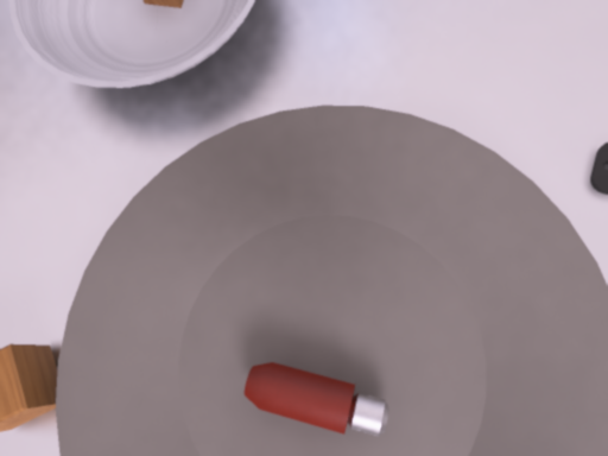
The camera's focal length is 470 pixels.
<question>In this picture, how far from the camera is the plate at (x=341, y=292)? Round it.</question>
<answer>Estimated at 20cm.</answer>
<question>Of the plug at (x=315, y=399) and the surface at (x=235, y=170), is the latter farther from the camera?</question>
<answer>Yes</answer>
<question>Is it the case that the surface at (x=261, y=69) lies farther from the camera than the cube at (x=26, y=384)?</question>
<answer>Yes</answer>
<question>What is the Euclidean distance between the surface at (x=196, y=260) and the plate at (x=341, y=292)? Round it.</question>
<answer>My estimate is 7cm.</answer>
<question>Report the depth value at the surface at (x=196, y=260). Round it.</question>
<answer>It's about 21cm away.</answer>
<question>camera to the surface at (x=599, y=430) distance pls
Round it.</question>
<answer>Depth: 17cm.</answer>
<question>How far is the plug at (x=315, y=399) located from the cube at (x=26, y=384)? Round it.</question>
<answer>It comes to 12cm.</answer>
